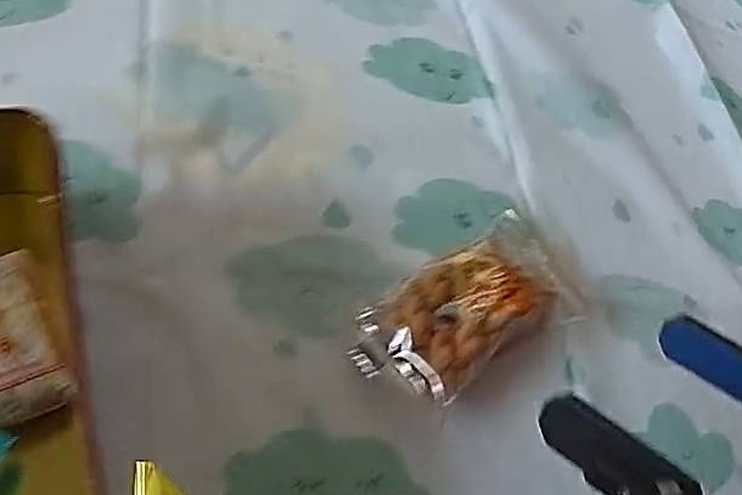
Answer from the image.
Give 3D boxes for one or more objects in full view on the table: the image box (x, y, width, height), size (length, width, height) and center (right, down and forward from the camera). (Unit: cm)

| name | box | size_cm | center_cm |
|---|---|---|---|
| clear bag of nuts | [352, 212, 210, 192] | [8.9, 4.2, 2.1] | [3.8, 2.2, 27.9] |

